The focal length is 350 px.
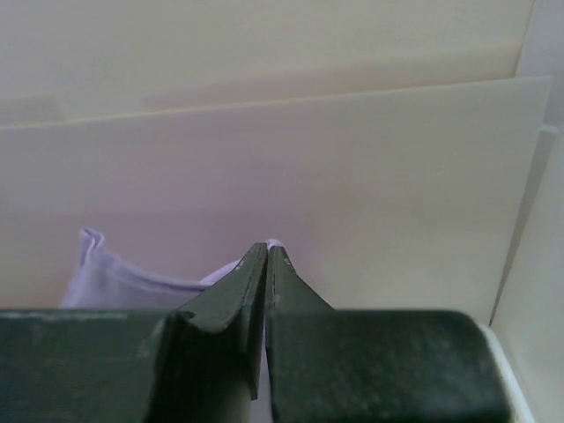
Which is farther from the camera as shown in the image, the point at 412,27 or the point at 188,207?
the point at 188,207

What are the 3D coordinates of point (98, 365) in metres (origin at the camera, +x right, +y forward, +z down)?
(-0.017, 0.031, 0.014)

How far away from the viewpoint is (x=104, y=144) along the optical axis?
522 mm

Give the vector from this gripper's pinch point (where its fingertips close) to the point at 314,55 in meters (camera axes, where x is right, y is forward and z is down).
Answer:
(0.047, 0.285, -0.220)

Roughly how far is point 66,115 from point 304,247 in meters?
0.421

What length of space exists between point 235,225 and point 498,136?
414 mm

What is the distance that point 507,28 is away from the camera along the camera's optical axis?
396 mm

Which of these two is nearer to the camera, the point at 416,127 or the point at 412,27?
the point at 412,27

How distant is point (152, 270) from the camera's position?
0.663 meters

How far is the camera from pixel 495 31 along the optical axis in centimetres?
40.0

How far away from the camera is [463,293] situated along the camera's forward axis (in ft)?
2.097

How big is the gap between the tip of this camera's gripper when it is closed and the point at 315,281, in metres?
0.515

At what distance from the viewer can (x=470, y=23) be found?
39.8 cm

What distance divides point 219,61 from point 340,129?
0.186 metres

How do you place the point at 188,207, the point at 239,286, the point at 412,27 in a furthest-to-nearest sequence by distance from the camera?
1. the point at 188,207
2. the point at 412,27
3. the point at 239,286

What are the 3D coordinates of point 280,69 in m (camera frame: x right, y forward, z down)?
(-0.002, 0.446, -0.191)

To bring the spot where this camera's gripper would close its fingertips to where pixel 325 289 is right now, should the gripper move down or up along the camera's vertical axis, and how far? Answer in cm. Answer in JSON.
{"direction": "down", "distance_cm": 12.2}

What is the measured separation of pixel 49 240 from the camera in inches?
25.20

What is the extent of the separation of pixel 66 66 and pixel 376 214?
0.494 meters

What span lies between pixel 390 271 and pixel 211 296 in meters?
0.581

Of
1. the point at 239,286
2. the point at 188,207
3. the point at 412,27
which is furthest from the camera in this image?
the point at 188,207

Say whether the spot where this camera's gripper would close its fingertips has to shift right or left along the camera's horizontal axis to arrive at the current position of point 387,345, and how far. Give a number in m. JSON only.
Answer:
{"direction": "right", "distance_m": 0.016}

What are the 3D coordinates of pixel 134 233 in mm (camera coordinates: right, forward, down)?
(-264, 615, 31)

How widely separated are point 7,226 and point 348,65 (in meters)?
0.655

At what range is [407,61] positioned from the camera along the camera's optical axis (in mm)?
429

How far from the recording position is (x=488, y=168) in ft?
1.632
